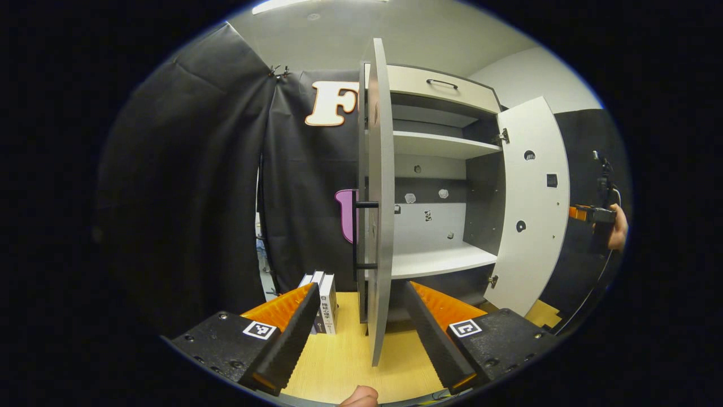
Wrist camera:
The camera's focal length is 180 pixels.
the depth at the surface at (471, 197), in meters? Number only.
0.689
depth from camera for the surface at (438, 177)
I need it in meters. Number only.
0.722
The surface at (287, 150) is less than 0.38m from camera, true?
no
